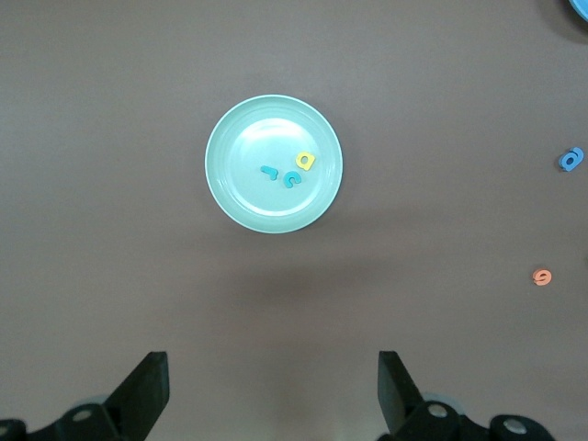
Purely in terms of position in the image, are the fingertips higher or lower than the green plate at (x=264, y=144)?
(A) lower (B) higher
A
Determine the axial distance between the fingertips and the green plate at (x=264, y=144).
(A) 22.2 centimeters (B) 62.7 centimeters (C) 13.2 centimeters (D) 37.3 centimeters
D
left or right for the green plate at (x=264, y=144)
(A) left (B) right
A
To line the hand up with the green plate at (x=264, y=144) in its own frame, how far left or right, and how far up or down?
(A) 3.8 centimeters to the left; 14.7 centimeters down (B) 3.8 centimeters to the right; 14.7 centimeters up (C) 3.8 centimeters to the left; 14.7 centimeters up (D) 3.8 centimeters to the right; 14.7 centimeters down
C
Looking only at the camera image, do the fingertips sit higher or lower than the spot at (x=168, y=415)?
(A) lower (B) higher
B
